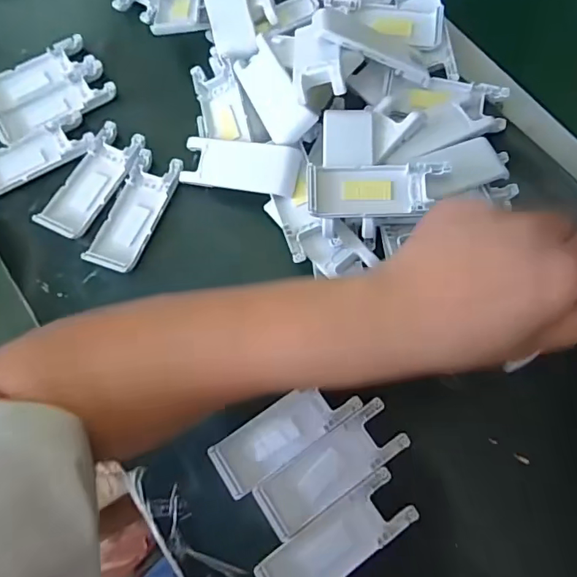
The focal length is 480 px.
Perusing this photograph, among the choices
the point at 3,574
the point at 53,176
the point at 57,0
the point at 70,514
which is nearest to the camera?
the point at 3,574

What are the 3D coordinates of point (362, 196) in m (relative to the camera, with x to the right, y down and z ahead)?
(0.056, -0.068, 0.346)

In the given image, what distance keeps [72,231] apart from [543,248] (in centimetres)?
35.5

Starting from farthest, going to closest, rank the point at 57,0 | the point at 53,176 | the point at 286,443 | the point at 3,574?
the point at 57,0, the point at 53,176, the point at 286,443, the point at 3,574

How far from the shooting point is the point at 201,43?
447 millimetres

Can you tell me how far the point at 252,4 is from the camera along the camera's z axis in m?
0.428

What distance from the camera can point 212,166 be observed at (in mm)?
397

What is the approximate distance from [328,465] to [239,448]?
0.063 m

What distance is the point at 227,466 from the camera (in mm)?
335

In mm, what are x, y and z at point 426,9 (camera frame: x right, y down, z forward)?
(125, -250, 409)

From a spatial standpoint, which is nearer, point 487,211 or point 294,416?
point 487,211

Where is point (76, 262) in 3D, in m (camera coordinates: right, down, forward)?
(-0.166, -0.022, 0.402)

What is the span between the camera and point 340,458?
0.331 m

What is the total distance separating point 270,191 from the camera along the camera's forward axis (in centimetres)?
37.8

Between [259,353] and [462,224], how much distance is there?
10.6cm

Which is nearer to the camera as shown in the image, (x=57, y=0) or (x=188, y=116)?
(x=188, y=116)

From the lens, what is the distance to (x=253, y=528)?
0.322 m

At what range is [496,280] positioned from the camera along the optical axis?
0.184 m

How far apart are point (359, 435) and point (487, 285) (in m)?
0.181

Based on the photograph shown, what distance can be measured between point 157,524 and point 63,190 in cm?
27.5

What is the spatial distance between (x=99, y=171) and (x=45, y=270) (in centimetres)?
9.4

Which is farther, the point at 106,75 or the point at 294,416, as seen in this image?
the point at 106,75

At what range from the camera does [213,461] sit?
336mm
